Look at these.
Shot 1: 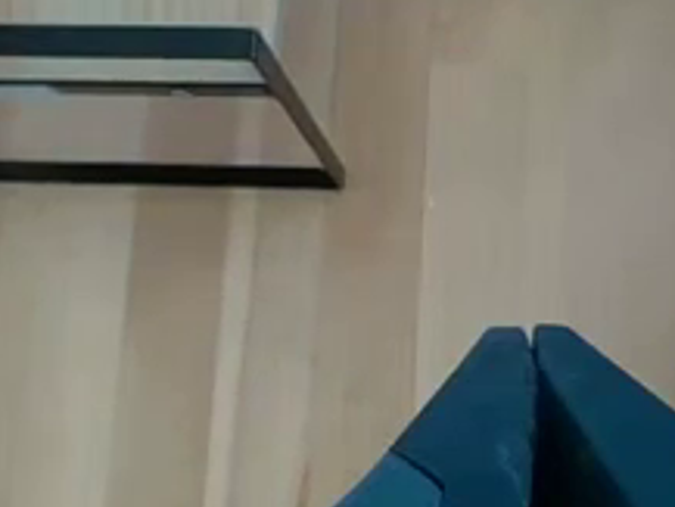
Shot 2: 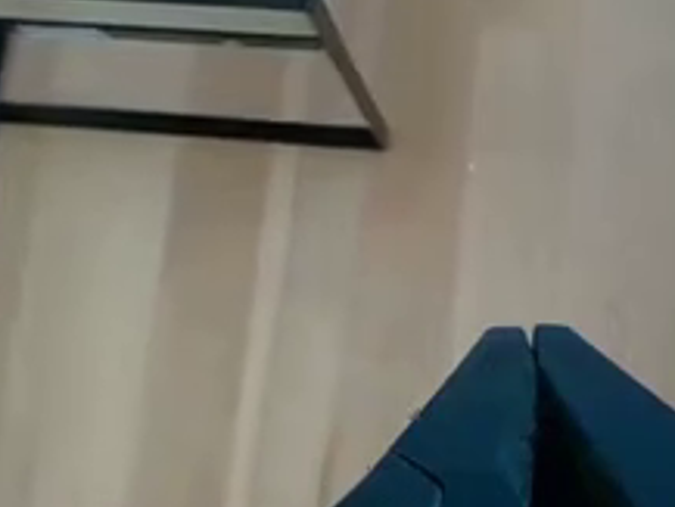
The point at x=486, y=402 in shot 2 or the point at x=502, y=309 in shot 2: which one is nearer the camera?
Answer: point at x=486, y=402 in shot 2
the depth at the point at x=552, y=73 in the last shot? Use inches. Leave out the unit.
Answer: 18.7
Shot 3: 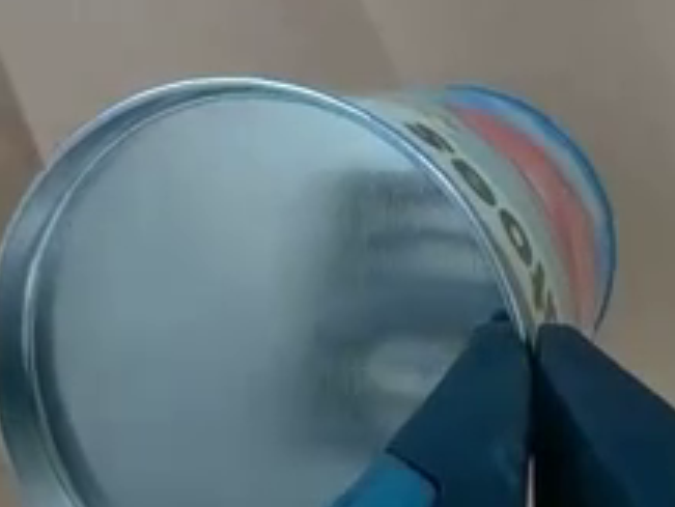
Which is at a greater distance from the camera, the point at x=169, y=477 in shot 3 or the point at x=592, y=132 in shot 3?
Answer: point at x=592, y=132 in shot 3
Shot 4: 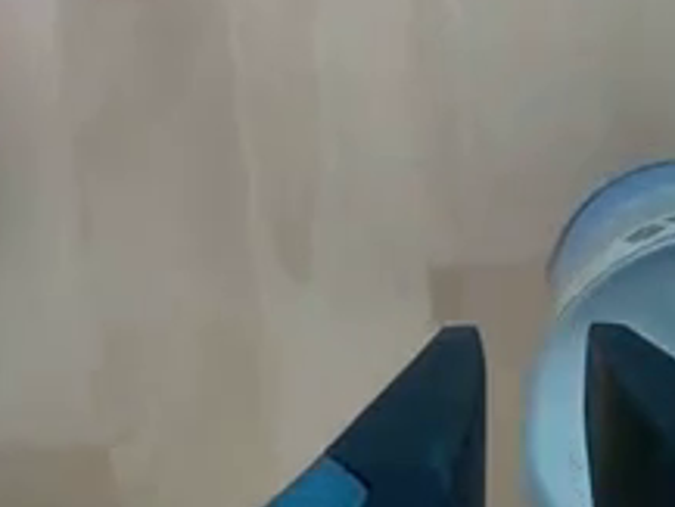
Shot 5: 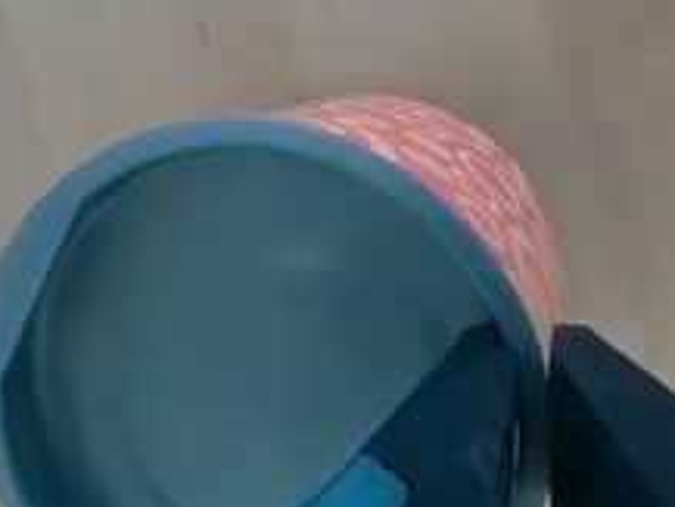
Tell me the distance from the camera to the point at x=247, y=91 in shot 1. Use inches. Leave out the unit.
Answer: 13.9
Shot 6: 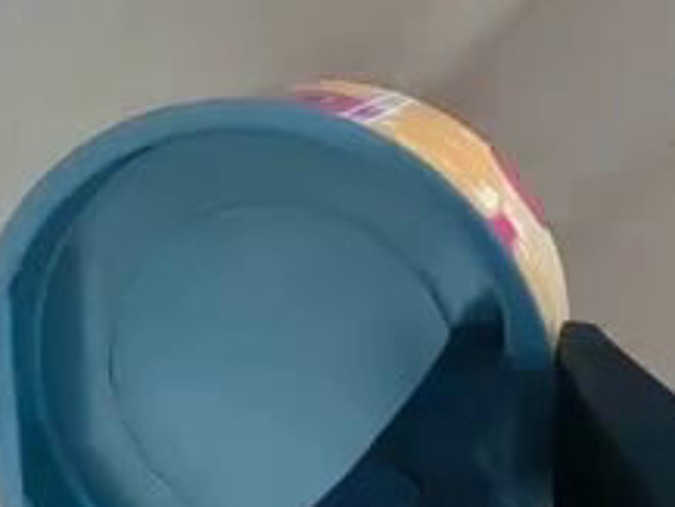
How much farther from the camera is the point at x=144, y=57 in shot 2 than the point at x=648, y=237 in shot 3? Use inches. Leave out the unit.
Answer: 11.7
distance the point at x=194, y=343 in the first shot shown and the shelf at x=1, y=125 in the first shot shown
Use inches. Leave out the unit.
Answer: 6.0
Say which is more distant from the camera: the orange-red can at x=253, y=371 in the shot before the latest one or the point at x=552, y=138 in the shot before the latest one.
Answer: point at x=552, y=138 in the shot before the latest one
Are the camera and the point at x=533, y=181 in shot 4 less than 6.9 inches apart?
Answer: No.
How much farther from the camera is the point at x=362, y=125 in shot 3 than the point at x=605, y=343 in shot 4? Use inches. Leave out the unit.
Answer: 0.9
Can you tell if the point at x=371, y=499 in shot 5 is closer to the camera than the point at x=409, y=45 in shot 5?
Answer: Yes.
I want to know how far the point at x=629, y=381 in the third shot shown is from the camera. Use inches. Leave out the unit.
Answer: 3.5
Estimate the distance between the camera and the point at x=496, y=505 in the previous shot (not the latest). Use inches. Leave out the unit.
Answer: 2.7
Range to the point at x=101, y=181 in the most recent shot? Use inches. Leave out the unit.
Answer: 4.5
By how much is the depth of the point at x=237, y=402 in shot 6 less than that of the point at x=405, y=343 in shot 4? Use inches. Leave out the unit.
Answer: 5.7
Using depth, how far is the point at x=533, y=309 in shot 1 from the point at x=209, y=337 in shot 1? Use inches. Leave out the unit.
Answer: 6.0
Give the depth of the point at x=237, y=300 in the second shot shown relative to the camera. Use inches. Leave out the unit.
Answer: 19.2
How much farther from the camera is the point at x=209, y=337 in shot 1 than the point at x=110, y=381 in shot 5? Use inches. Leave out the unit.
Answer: 14.1
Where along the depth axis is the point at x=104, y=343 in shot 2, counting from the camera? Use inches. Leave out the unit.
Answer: 19.5
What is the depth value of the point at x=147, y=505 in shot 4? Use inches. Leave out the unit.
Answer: 11.4
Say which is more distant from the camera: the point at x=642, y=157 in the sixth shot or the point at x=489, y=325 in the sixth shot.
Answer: point at x=642, y=157 in the sixth shot
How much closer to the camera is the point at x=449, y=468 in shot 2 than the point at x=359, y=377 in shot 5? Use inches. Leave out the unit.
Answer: 2.1
